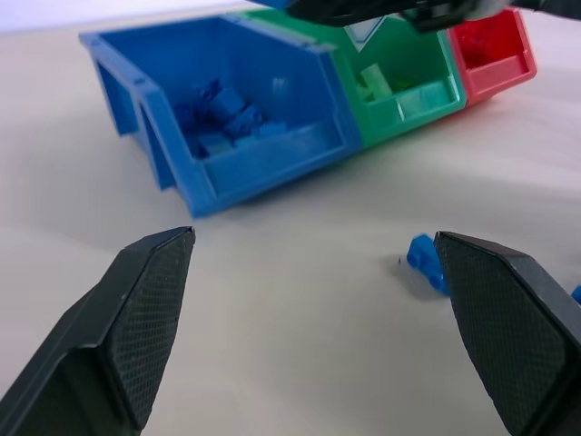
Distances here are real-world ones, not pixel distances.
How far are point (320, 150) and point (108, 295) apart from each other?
0.19m

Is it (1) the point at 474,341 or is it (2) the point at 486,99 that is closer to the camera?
(1) the point at 474,341

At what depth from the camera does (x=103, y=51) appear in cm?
24.1

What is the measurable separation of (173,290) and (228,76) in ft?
0.89

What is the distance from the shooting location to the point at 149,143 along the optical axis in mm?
213

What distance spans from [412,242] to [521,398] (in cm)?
13.5

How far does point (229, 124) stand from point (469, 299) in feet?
0.81

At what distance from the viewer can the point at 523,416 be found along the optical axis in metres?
0.07

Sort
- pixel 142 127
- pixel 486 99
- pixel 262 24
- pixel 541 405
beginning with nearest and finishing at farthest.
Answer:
1. pixel 541 405
2. pixel 142 127
3. pixel 262 24
4. pixel 486 99

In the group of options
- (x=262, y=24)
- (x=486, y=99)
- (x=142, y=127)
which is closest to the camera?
(x=142, y=127)

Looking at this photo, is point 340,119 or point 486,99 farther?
point 486,99

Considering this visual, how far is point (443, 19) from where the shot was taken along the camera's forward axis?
0.21m

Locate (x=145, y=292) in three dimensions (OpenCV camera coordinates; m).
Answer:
(-0.028, 0.014, 0.069)

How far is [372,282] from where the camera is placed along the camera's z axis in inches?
7.46

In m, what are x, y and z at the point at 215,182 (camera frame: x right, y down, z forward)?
(-0.042, -0.021, 0.200)

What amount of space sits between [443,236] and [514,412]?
0.145 ft

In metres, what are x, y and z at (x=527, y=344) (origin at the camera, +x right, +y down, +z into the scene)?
(0.044, 0.023, 0.065)

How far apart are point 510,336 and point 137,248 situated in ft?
0.26

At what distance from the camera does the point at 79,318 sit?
61 millimetres

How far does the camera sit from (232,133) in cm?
28.4

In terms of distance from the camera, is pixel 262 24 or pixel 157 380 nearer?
pixel 157 380

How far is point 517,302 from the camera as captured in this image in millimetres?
68

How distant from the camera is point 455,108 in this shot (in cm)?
30.2
